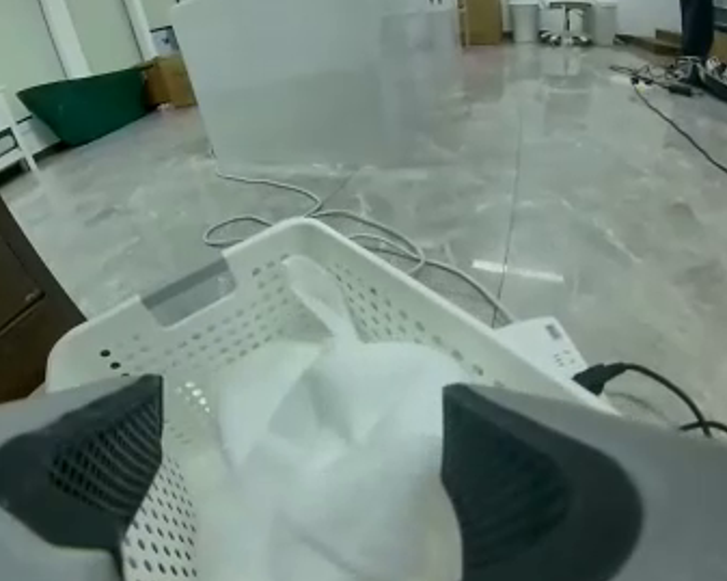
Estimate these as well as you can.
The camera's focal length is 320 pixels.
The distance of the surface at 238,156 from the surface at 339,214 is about 573 mm.
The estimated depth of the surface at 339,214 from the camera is 683 mm.
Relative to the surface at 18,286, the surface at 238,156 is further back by 762 mm.
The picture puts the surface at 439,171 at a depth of 778 mm.
